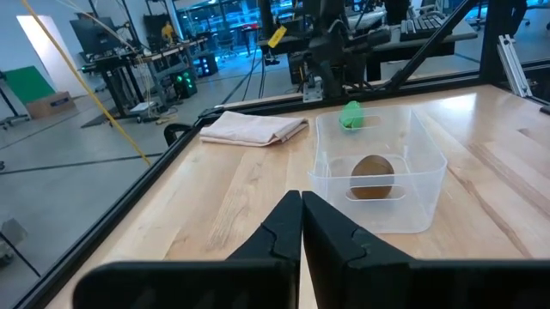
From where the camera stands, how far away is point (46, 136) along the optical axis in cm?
436.6

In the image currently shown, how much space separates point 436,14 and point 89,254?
141.7 centimetres

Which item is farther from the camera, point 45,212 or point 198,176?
point 45,212

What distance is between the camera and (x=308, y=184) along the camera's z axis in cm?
42.7

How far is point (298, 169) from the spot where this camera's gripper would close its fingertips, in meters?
0.36

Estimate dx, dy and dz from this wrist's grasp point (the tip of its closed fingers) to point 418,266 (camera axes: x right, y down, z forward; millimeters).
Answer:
(8, -5, -74)

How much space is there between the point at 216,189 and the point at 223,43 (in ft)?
15.17

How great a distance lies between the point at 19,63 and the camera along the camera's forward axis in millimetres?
4466

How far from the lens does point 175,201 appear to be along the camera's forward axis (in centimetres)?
45.2

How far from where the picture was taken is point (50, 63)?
468.1 centimetres

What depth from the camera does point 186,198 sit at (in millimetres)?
455

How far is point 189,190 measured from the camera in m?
0.47

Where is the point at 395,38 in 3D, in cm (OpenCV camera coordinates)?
(44.9, -45.2, 104.7)

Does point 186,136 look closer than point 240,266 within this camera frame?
No

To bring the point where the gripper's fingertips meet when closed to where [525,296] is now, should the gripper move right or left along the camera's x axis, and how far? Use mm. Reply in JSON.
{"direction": "right", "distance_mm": 23}

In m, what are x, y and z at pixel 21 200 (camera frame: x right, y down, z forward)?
(-2.365, 0.399, 2.549)

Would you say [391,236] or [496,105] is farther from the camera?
[496,105]

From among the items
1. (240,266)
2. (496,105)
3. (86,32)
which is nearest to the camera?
(240,266)

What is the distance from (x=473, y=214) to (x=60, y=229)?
2.51 meters

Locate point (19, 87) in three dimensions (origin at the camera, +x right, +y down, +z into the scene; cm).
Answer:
(-422.3, -115.2, 451.0)

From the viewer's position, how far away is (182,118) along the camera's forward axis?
345.2 centimetres

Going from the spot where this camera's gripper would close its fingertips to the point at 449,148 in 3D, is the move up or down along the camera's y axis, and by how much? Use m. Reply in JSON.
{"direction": "up", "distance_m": 0.033}

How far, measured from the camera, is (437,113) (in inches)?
22.24

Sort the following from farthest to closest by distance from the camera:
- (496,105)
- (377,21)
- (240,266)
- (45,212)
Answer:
1. (45,212)
2. (377,21)
3. (496,105)
4. (240,266)

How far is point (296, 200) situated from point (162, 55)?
447.4 centimetres

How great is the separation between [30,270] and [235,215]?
2.02 metres

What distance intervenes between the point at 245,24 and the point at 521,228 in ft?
15.81
